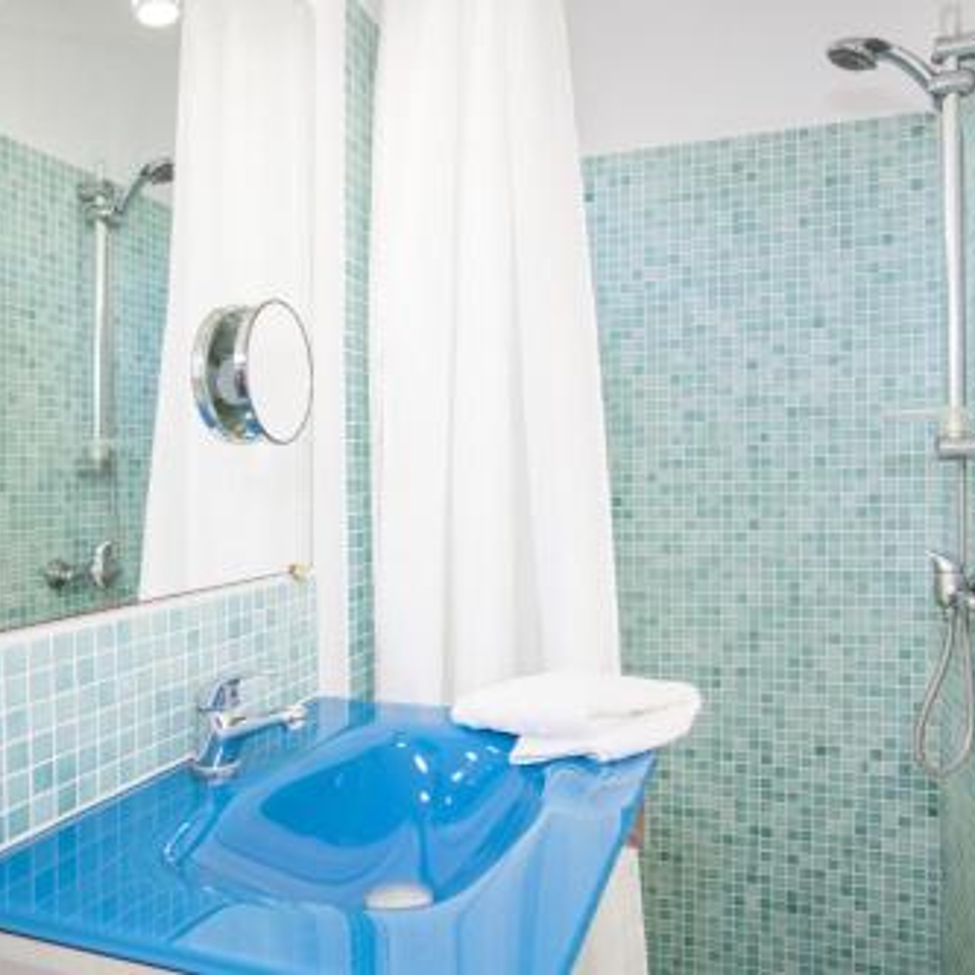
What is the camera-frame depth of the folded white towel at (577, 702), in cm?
113.5
